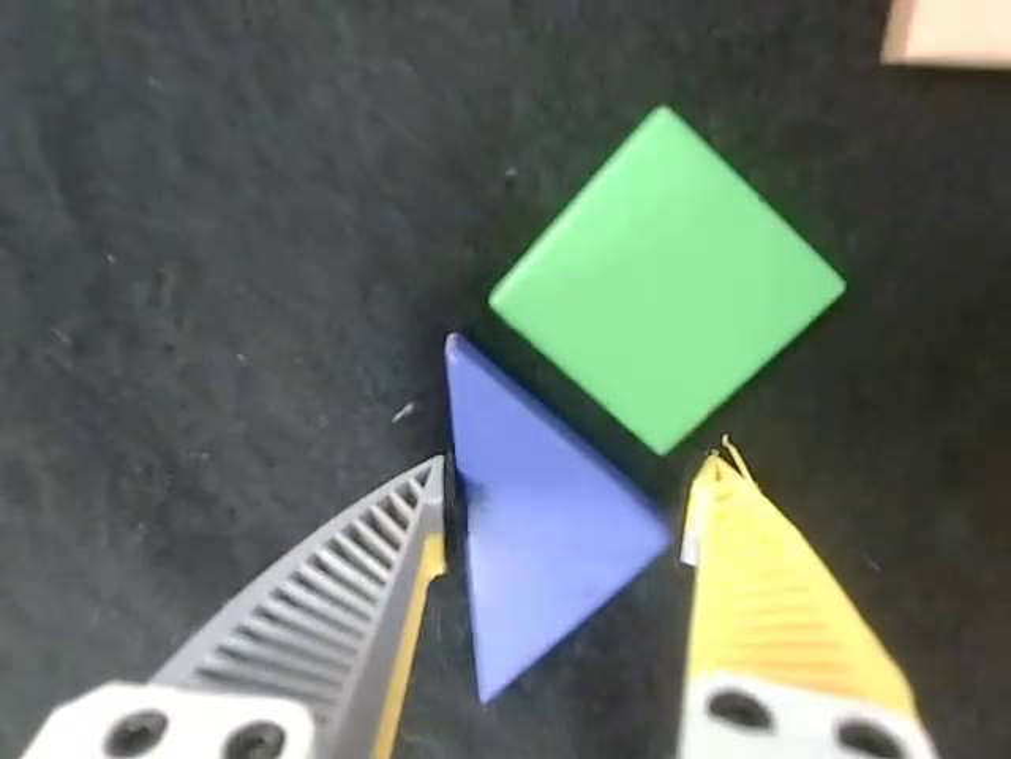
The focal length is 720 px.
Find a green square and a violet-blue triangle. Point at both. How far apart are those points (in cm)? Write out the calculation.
Green square: pixel (667, 277), depth ≈ 9.7 cm
Violet-blue triangle: pixel (536, 524), depth ≈ 11.1 cm
Difference in the image plane ≈ 4.0 cm
Depth difference = 11.1 − 9.7 = 1.4 cm
Straight-line distance = √(difference in the image plane² + depth difference²) = √(4.0² + 1.4²) = 4.2 cm
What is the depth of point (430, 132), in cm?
10.1
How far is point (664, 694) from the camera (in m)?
0.129
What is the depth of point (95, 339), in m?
0.114
